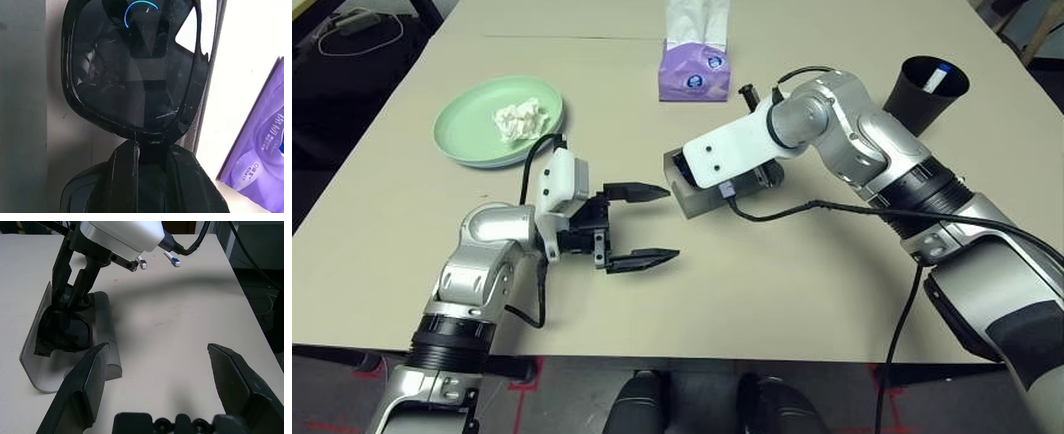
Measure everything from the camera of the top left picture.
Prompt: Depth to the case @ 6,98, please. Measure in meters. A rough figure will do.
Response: About 0.11 meters

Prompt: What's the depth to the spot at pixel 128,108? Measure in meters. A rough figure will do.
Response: About 0.12 meters

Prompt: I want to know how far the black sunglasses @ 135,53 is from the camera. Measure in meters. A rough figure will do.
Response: About 0.11 meters

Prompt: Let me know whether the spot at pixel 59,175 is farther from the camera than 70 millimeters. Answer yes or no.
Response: Yes

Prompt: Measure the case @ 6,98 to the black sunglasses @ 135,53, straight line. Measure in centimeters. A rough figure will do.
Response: About 5 centimeters

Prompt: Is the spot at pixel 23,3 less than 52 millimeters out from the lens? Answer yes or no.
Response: No

